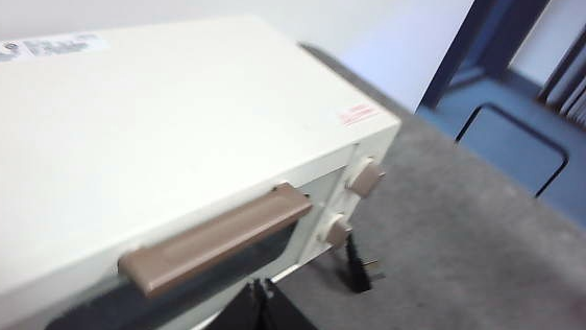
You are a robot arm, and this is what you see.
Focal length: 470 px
What's the approach-axis offset to the door handle from the fingertips? Answer: 0.163 meters
am i left of the door handle Answer: no
